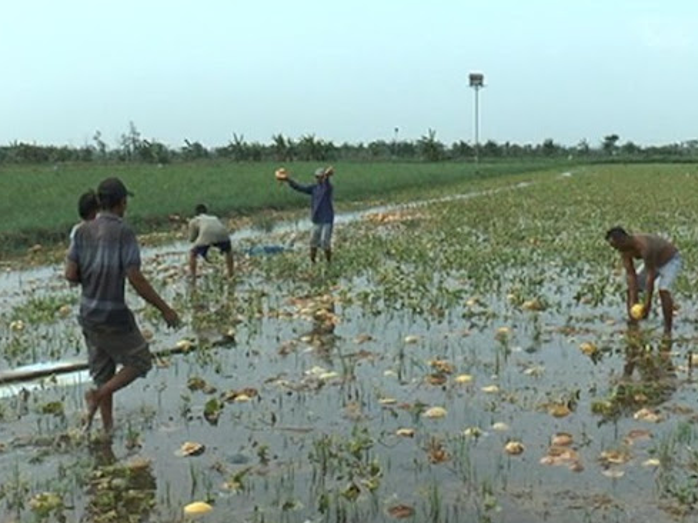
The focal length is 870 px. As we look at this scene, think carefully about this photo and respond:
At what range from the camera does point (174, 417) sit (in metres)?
6.64

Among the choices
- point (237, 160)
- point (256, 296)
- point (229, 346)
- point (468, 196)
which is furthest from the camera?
point (237, 160)

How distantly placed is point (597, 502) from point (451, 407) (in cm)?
196

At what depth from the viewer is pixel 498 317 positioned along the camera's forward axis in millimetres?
10178

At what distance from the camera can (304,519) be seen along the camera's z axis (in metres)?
4.74

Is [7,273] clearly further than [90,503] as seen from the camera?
Yes

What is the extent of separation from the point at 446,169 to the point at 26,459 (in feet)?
191

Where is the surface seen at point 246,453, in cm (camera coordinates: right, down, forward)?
(-68, 128, 581)

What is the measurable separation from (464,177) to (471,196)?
17.7 metres

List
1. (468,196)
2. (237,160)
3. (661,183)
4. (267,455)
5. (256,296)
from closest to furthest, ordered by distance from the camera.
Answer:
(267,455) < (256,296) < (468,196) < (661,183) < (237,160)

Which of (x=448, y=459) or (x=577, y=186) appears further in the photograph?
(x=577, y=186)

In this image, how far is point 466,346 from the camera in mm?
8727

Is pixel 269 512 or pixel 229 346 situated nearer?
pixel 269 512

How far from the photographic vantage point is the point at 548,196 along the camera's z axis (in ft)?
112

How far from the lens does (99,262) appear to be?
6103 mm

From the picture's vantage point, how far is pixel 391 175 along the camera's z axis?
48908mm

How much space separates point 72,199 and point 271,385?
19695 millimetres

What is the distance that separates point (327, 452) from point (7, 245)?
1412 centimetres

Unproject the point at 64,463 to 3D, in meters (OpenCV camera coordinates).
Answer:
(-1.85, 1.31, 5.71)

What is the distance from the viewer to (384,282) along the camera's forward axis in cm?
1269

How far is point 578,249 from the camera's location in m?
16.1

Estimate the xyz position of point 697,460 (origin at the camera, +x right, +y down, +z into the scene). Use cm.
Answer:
(215, 123, 527)

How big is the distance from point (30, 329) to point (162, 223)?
12.9 m
